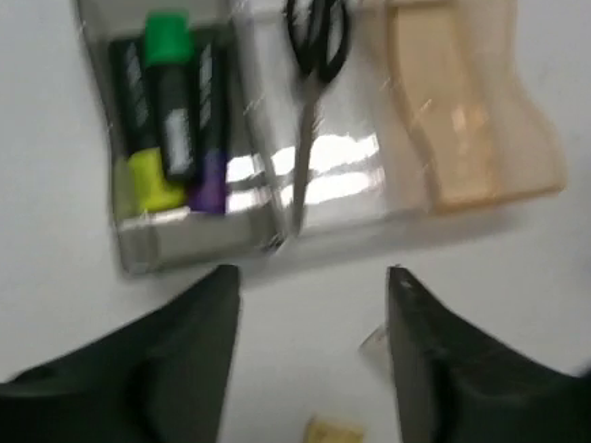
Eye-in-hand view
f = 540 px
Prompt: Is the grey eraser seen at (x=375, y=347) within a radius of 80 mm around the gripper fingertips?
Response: no

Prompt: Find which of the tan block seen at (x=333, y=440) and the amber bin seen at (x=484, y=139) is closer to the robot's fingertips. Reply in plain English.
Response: The tan block is nearer.

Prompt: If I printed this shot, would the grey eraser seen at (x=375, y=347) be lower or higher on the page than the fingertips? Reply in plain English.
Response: The grey eraser seen at (x=375, y=347) is lower in the shot.

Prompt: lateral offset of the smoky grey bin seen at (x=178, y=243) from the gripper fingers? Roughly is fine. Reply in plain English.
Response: Estimate: 87 mm to the left.

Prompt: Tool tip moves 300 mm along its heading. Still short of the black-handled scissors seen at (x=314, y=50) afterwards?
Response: no

